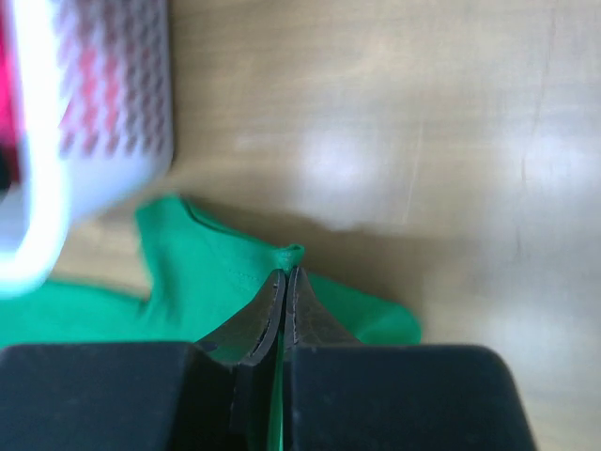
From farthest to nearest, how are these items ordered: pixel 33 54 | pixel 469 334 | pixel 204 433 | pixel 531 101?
pixel 469 334 → pixel 531 101 → pixel 33 54 → pixel 204 433

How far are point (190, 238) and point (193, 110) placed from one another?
0.246 ft

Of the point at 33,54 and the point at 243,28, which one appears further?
the point at 243,28

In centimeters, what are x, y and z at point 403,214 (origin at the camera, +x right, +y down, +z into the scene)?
(4.9, -0.6, 17.9)

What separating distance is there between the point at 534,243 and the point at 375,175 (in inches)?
2.98

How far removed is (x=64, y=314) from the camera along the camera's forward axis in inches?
11.32

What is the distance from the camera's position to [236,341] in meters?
0.077

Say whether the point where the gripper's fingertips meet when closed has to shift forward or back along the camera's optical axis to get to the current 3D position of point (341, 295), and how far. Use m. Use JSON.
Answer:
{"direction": "forward", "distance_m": 0.039}

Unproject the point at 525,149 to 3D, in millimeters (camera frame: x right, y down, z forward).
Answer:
(93, -33, 153)

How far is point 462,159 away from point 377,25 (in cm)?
7.2

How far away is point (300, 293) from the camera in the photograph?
4.40 inches

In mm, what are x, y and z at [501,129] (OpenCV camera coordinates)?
(84, -42, 155)

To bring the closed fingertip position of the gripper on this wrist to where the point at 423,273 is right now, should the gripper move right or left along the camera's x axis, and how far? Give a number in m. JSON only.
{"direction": "right", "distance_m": 0.064}

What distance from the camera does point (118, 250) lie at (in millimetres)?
264

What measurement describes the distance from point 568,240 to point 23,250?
20.8 cm

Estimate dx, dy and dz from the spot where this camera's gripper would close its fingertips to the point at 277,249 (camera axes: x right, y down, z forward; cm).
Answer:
(-0.7, -0.8, 3.9)

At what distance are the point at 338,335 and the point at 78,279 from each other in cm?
27.8

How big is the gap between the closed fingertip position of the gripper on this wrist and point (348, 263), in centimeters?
5.4

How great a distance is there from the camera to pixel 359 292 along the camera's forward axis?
0.621 ft

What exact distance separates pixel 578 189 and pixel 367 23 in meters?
0.115

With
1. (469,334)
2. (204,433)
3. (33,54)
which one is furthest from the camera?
(469,334)

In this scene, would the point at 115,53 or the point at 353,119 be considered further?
the point at 353,119

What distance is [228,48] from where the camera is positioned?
0.651 feet

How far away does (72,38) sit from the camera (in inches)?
4.97

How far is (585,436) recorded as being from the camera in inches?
6.50

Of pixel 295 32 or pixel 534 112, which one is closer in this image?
pixel 534 112

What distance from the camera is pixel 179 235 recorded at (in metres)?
0.226
